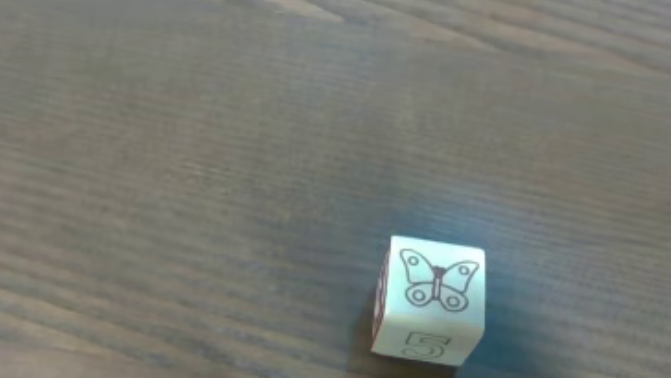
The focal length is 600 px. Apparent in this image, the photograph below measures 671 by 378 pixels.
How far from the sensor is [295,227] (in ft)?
0.74

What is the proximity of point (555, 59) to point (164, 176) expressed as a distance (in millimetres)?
189

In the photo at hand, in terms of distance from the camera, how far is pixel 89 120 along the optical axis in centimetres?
24.7

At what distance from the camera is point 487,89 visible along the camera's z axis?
27.6 centimetres

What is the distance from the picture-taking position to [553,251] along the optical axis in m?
0.23

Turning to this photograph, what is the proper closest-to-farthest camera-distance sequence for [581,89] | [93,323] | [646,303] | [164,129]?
[93,323]
[646,303]
[164,129]
[581,89]

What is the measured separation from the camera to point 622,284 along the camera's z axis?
0.22 meters

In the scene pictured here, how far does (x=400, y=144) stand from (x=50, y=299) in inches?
5.78

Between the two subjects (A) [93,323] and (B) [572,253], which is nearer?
(A) [93,323]

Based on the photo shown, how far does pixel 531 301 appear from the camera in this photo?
0.21 m

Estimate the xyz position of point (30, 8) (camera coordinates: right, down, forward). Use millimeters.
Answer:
(-144, -85, 284)

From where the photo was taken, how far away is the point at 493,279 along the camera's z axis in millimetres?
219

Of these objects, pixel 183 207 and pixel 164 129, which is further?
pixel 164 129

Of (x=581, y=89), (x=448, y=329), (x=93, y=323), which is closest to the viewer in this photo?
(x=448, y=329)

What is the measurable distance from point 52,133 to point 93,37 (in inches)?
2.27

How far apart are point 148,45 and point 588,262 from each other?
0.21 meters

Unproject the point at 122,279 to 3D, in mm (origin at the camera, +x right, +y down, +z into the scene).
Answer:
(-75, 32, 207)

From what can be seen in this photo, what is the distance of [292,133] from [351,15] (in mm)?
81

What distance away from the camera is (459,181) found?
24.4cm

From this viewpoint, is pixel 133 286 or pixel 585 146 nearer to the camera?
pixel 133 286

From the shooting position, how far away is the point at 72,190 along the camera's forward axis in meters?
0.23

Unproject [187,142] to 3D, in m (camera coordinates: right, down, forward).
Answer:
(-0.061, -0.018, 0.245)
